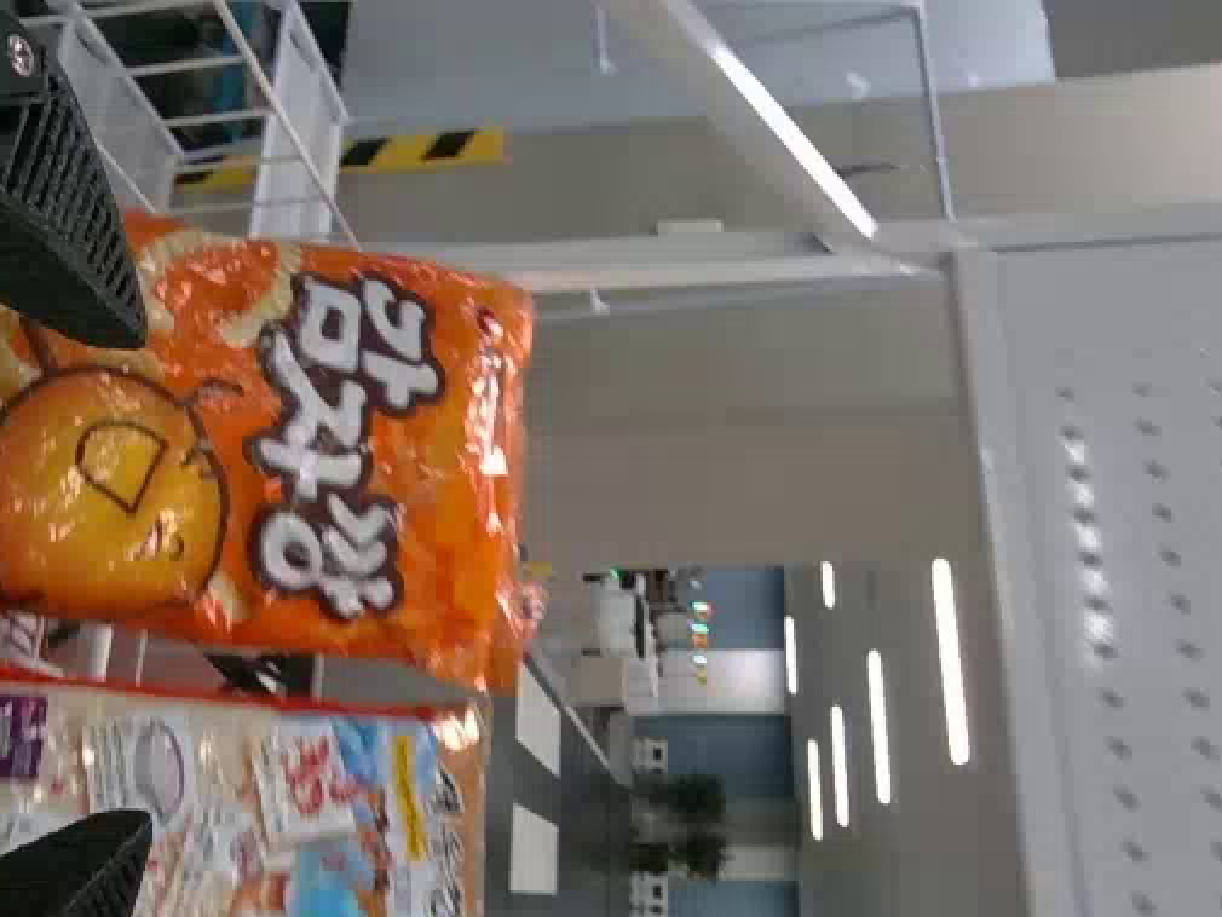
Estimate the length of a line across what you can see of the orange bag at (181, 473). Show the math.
Real size ≈ 13.3 cm
Edge pixels: (167, 633), (204, 233)
Apparent size = sqrt((204 - 167)^2 + (633 - 233)^2) = 402 px
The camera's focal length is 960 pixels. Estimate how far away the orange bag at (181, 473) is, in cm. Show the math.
Depth = focal length * real size / apparent size = 960 * 13.3 / 402 = 31.8 cm
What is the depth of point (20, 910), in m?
0.122
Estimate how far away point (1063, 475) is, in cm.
33.3
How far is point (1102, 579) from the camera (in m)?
0.319
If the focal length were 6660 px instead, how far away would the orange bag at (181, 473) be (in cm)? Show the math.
Depth = focal length * real size / apparent size = 6660 * 13.3 / 402 = 220.3 cm
